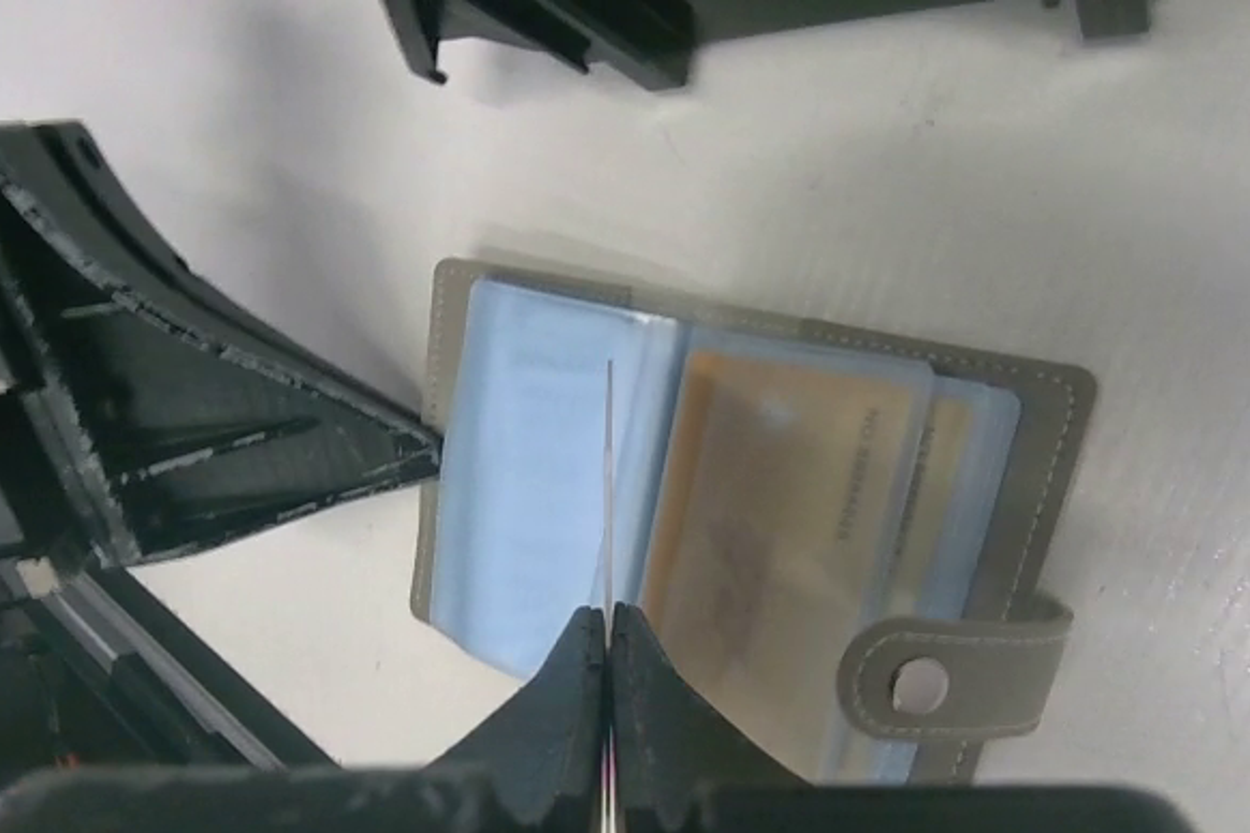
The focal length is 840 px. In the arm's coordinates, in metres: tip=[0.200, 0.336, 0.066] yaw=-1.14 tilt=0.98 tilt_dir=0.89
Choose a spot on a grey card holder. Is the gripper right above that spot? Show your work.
Grey card holder: pixel (928, 688)
Going straight down, the gripper lands at: (720, 594)
Error right in the picture: about 0.050 m
Error up in the picture: about -0.010 m
Picture right, in the arm's axes = (cos(yaw), sin(yaw)) = (cos(-1.14), sin(-1.14)) = (0.418, -0.909)
Picture up, in the arm's axes = (-sin(yaw), cos(yaw)) = (0.909, 0.418)
Move = error right * picture right + error up * picture up = 0.050 * (0.418, -0.909) + (-0.010) * (0.909, 0.418) = (0.012, -0.050) m
Goal = tip + move = (0.200, 0.336) + (0.012, -0.050) = (0.212, 0.286) m
Length of the move = sqrt(0.012^2 + (-0.050)^2) = 0.051 m
Lined up (within 0.02 m)? 0.051 >= 0.02, so no
